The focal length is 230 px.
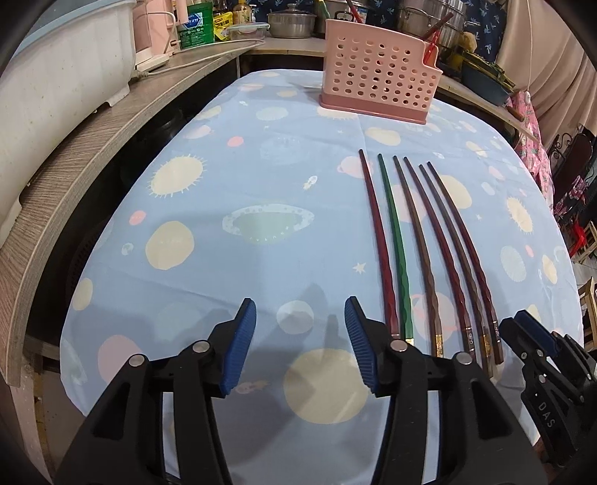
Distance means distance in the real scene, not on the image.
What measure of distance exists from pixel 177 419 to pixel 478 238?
270mm

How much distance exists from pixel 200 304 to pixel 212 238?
56 mm

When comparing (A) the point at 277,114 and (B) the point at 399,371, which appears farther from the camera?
(A) the point at 277,114

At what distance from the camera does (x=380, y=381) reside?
0.208ft

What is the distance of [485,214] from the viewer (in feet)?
0.681

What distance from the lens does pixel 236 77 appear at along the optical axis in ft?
1.697

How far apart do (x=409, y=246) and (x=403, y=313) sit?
6.1 cm

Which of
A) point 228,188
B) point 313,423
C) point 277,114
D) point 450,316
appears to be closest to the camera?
point 313,423

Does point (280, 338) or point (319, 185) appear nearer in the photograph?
point (280, 338)

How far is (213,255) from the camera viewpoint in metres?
0.169

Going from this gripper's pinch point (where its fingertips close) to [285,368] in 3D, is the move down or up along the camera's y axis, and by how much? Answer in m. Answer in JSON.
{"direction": "down", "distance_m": 0.045}

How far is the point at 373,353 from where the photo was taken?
2.95 inches

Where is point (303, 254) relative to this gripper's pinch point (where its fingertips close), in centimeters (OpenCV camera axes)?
(0.4, -2.6, 4.2)

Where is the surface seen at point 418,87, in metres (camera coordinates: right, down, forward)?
(0.184, -0.238, 0.259)

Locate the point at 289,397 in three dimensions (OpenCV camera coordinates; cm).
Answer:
(-0.6, 9.6, 11.9)

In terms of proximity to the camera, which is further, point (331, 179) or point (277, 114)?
point (277, 114)

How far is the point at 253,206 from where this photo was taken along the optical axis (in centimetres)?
19.6

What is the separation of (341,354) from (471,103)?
0.836 meters

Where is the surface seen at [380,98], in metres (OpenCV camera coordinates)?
(0.124, -0.218, 0.284)

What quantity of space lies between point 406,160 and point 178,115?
490 mm

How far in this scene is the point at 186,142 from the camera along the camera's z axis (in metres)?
0.251

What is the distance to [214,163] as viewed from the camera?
0.227 meters

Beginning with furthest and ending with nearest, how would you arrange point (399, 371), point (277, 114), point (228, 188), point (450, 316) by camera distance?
1. point (277, 114)
2. point (228, 188)
3. point (450, 316)
4. point (399, 371)

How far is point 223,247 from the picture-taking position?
0.173 meters

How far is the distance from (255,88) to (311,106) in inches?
5.11

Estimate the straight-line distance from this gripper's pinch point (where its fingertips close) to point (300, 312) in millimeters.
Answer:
23

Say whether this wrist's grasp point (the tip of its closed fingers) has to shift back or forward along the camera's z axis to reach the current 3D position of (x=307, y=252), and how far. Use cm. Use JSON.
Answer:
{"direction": "forward", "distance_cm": 4.3}
